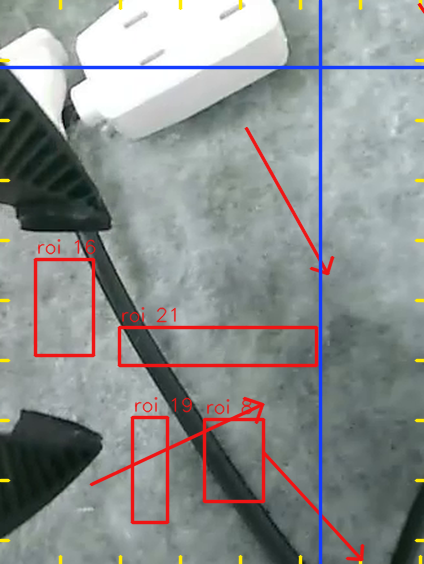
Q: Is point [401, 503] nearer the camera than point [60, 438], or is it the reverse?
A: point [60, 438]
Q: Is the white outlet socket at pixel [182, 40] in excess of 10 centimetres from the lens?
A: Yep.
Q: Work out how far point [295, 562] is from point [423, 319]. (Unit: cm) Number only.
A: 6.3
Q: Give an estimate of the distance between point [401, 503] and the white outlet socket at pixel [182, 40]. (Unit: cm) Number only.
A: 12.2
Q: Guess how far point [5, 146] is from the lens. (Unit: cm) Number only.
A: 9.6
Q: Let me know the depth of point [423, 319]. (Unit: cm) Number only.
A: 14.1
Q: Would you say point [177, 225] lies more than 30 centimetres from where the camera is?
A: Nope.
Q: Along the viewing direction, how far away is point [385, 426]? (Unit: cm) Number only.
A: 13.9
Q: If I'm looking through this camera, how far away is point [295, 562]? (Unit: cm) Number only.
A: 13.7
